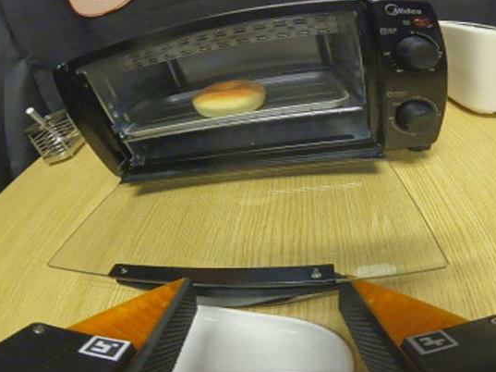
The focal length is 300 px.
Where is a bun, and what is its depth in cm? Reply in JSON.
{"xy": [233, 97], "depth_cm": 30.0}
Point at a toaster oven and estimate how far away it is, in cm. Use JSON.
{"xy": [377, 81], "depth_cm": 23.0}
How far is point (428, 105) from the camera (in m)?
0.228
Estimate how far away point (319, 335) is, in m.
0.150
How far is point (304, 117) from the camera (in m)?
0.274
